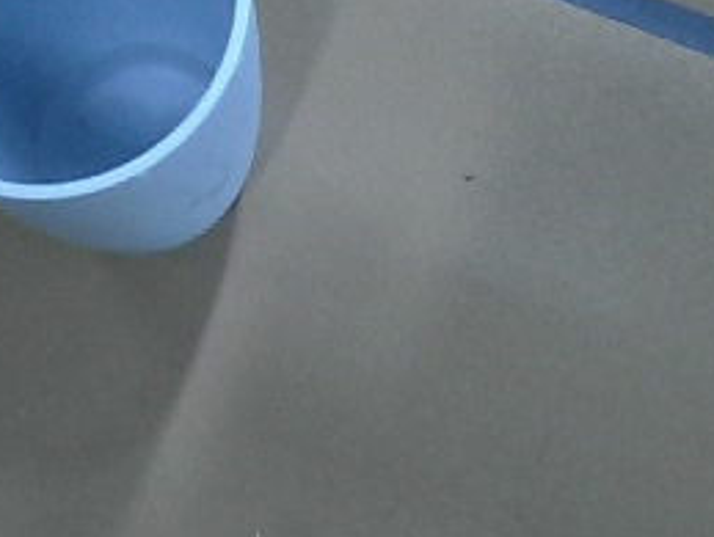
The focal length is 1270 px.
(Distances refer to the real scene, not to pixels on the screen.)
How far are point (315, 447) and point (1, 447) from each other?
0.09 m

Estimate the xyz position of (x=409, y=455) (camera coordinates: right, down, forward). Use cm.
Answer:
(1.4, 4.9, 33.4)

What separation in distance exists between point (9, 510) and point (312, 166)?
0.407 ft

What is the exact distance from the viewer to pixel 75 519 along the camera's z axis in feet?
1.09

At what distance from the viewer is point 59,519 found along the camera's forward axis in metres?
0.33

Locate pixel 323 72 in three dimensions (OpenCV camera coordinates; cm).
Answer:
(-0.9, -5.3, 35.6)

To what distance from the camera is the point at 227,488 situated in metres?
0.33

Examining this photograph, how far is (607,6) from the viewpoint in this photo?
357 millimetres

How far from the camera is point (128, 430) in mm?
337

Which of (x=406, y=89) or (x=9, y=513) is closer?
(x=9, y=513)

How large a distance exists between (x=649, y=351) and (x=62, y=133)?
0.17m

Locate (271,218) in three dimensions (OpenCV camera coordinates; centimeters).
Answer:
(-2.3, -1.3, 34.8)

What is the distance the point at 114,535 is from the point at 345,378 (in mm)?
75

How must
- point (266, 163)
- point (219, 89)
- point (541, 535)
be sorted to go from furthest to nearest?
1. point (266, 163)
2. point (541, 535)
3. point (219, 89)

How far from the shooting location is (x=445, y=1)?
35.9 cm

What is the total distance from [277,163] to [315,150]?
0.036ft

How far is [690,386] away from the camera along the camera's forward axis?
33.5 cm

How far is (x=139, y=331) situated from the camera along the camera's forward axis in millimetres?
342

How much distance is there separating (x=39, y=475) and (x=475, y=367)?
0.393ft

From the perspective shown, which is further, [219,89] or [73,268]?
[73,268]

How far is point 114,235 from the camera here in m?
0.29

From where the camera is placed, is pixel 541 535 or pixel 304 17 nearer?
pixel 541 535

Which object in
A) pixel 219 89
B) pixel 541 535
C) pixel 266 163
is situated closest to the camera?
pixel 219 89
